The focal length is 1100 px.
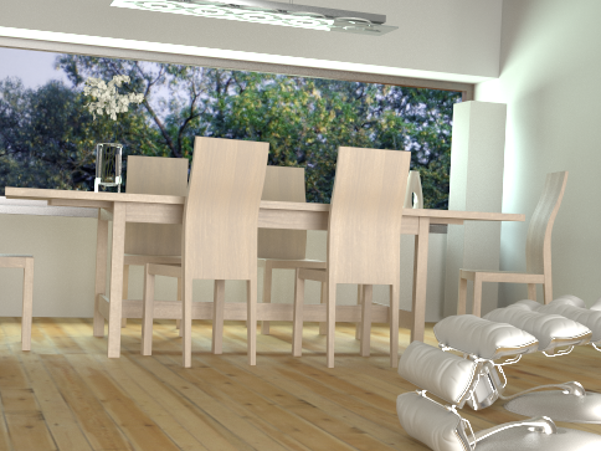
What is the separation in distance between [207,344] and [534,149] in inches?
113

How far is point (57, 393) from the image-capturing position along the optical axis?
4034 millimetres

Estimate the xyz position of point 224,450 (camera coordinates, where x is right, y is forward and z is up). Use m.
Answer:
(-0.22, 3.12, -0.64)

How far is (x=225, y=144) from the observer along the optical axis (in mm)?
4917

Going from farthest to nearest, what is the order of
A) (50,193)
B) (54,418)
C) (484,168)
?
(484,168)
(50,193)
(54,418)

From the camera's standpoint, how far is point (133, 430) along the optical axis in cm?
337

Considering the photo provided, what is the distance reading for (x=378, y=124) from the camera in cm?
815

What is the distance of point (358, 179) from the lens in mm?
5071

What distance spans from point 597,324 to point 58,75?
5205mm

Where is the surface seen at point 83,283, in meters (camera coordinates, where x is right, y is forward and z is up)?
(-1.37, 7.10, -0.37)

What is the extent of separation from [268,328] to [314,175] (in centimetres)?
182

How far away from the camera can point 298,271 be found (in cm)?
544

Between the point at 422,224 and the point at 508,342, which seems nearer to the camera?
the point at 508,342

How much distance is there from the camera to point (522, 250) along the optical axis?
24.6 feet

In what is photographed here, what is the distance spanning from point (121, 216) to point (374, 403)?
1676 millimetres

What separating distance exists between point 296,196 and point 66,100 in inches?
68.3

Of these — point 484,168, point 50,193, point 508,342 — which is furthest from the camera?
point 484,168

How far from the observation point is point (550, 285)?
236 inches

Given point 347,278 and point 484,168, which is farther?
point 484,168

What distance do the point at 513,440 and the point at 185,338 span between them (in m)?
2.08

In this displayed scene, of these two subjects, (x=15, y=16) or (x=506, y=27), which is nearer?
(x=15, y=16)

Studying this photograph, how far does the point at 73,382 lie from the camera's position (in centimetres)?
432

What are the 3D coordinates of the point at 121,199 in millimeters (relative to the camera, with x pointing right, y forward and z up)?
(-803, 5013, 116)
